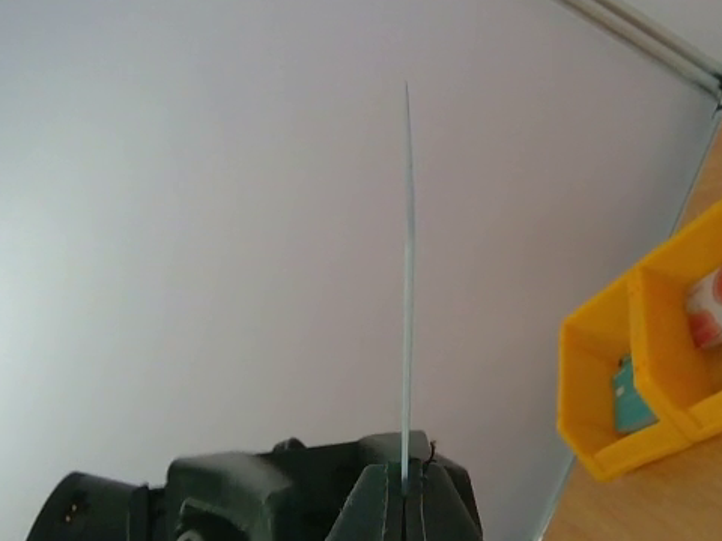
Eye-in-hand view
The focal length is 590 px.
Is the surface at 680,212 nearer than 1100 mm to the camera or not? yes
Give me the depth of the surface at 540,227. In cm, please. It's about 72.3 cm away.
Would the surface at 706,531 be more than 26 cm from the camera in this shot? yes
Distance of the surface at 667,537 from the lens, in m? The camera is 0.492 m from the surface at 667,537.
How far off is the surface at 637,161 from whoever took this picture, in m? It's 0.738 m away.
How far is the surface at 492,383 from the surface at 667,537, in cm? roughly 27.0 cm
